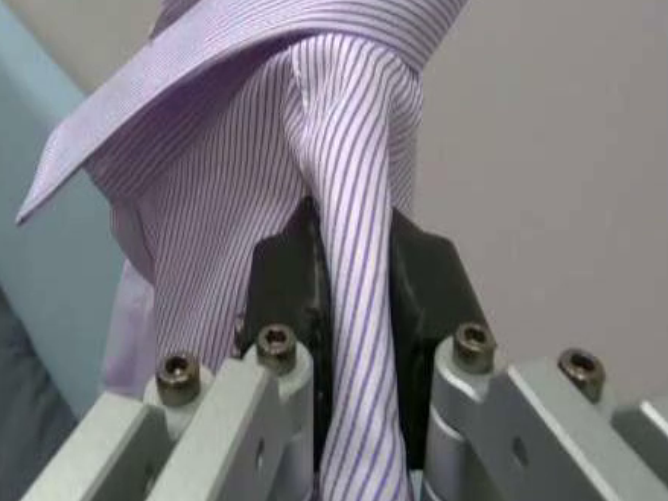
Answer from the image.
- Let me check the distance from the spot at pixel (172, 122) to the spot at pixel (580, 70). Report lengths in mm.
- The actual distance between the spot at pixel (172, 122) and the spot at pixel (580, 70) is close to 500 mm.
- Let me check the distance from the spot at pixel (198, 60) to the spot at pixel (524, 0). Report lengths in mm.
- The actual distance between the spot at pixel (198, 60) and the spot at pixel (524, 0) is close to 499 mm.
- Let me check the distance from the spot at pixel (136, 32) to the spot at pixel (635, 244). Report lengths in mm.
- The actual distance between the spot at pixel (136, 32) and the spot at pixel (635, 244) is close to 762 mm.
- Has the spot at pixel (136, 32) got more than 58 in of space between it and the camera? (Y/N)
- N
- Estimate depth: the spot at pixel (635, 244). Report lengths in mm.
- The spot at pixel (635, 244) lies at roughly 536 mm from the camera.
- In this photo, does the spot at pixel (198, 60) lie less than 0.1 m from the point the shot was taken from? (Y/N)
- N
